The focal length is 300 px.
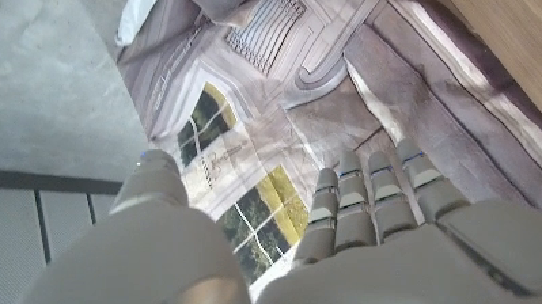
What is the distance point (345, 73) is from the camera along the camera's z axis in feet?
2.161

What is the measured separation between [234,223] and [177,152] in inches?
11.87

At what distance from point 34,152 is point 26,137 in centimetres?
9.1

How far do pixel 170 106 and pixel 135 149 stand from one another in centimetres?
75.8

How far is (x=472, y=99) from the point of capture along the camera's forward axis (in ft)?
1.658

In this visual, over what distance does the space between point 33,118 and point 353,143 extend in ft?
3.947

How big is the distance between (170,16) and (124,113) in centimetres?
58.5

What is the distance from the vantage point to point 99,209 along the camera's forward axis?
1.569 m

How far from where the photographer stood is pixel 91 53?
3.753 feet

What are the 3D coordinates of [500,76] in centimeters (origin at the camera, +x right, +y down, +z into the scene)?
(40.1, -12.2, 48.3)

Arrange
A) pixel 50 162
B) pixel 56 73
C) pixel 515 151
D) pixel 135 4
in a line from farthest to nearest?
pixel 50 162
pixel 56 73
pixel 135 4
pixel 515 151

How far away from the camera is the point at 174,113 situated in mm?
923

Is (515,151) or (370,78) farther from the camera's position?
(370,78)

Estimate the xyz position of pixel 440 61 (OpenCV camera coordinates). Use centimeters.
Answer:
(32.7, -15.9, 54.9)

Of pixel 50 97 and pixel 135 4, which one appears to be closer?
pixel 135 4

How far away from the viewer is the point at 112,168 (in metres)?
1.625

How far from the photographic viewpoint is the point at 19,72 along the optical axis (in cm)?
111.1

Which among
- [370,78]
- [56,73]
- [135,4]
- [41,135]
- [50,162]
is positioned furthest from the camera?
[50,162]

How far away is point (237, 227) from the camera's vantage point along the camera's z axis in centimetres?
65.6

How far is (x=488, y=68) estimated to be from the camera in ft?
1.621

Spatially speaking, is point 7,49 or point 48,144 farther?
point 48,144

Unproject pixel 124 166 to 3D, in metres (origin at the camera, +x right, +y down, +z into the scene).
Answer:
(-0.711, 0.074, 1.641)

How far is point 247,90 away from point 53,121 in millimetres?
888
